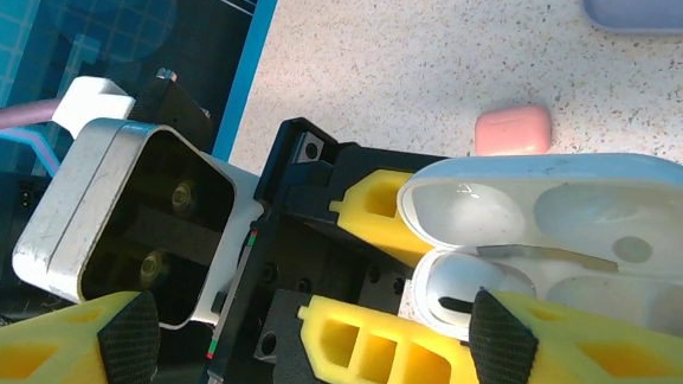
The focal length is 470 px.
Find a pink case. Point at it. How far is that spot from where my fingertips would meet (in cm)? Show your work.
Where the fingertips would meet: pixel (312, 314), depth ≈ 9.3 cm
Pink case: pixel (510, 128), depth ≈ 36.8 cm
Forward = object depth - fingertip depth = 36.8 - 9.3 = 27.5 cm
Right of the fingertips ≈ 16.2 cm
Down from the fingertips ≈ -4.6 cm
Total distance = √(forward² + right² + down²) = √(27.5² + 16.2² + (-4.6)²) = 32.2 cm
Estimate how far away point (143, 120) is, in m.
0.119
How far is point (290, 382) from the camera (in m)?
0.120
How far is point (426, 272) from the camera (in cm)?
11.2
